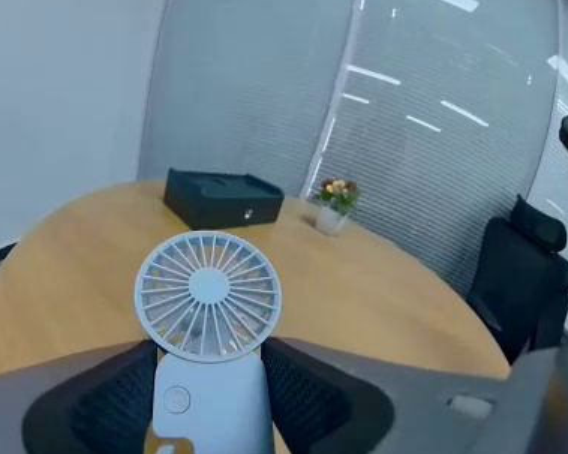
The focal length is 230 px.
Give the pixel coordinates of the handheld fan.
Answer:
(209, 294)

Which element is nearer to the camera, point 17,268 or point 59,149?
point 17,268

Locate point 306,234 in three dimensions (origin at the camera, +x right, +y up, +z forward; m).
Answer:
(0.056, -0.019, 0.579)

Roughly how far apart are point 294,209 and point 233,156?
0.61 meters

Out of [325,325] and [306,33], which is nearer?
[325,325]

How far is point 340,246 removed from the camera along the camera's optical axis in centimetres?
59.4

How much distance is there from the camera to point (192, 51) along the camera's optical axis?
3.366 feet

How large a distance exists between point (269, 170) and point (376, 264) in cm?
77.2

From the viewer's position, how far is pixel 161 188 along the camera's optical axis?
519 millimetres

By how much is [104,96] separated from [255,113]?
3.022 ft

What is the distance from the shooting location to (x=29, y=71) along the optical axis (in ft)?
1.60

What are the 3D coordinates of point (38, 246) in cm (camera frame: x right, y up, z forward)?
(-31.1, -2.9, 18.0)

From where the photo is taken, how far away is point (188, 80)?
1085mm

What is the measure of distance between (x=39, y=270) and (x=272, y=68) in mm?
1227

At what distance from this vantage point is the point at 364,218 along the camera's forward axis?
1.16 metres

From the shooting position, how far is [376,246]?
71.7 cm

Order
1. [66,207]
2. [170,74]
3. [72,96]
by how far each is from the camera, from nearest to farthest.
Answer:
1. [66,207]
2. [72,96]
3. [170,74]

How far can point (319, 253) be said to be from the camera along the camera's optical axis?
504 millimetres
